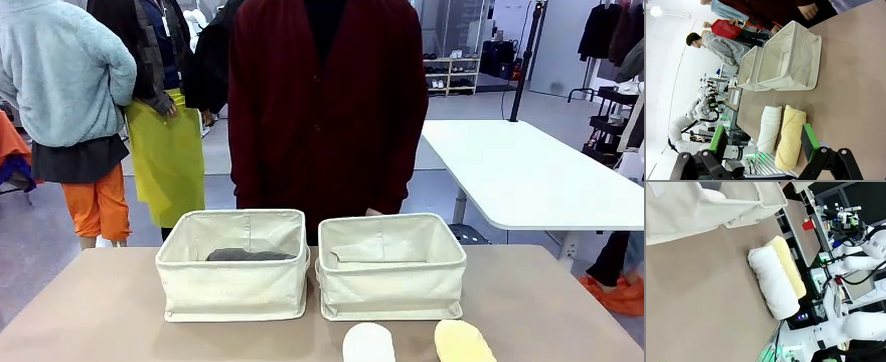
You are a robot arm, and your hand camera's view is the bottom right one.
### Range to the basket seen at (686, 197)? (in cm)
34.2cm, roughly.

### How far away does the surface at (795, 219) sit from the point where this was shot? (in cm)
213.5cm.

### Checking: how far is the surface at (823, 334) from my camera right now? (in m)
Depth: 1.025m.

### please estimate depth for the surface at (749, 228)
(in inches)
The camera is 33.4in from the surface at (749, 228).

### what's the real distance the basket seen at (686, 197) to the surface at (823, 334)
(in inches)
About 33.1in apart.

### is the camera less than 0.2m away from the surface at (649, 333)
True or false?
false

